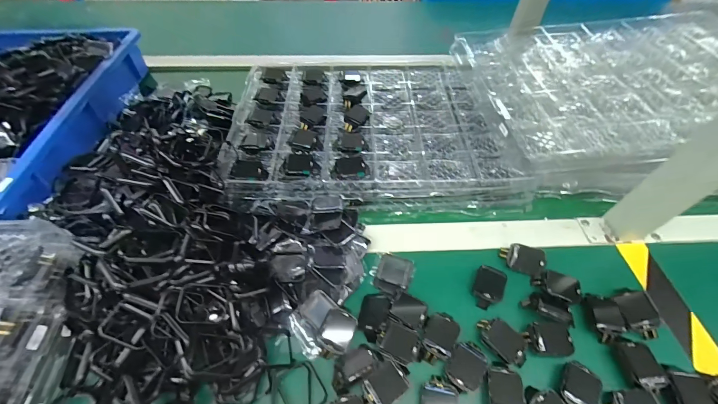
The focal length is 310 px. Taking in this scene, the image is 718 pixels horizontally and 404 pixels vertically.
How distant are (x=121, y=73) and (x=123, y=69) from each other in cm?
1.1

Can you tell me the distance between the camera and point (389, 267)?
14.65 inches

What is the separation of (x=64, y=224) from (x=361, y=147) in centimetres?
37.3

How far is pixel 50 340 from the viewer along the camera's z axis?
0.289 metres

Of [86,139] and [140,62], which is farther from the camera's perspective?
[140,62]

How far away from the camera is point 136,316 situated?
306mm

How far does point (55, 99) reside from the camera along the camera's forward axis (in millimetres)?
451

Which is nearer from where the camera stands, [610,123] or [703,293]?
[610,123]

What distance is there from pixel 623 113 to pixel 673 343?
0.914 ft

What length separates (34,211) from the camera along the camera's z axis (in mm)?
364

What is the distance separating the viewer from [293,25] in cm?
118.6

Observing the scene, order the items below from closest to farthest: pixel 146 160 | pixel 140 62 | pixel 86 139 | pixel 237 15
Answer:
pixel 146 160 → pixel 86 139 → pixel 140 62 → pixel 237 15

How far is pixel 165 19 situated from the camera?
3.135 feet

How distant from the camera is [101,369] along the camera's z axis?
29.1cm

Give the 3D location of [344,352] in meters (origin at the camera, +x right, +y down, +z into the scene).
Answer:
(-0.015, 0.152, 0.313)

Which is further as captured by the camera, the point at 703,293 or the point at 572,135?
the point at 703,293

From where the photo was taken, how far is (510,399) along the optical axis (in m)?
0.287

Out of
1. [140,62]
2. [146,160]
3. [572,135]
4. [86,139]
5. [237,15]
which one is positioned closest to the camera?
[146,160]

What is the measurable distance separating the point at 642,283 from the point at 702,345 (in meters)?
0.074

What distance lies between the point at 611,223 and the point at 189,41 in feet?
4.079

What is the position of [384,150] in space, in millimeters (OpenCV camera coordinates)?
(39, -77, 464)

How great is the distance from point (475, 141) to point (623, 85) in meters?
0.229

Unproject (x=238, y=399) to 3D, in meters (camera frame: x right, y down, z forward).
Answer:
(-0.113, 0.186, 0.291)
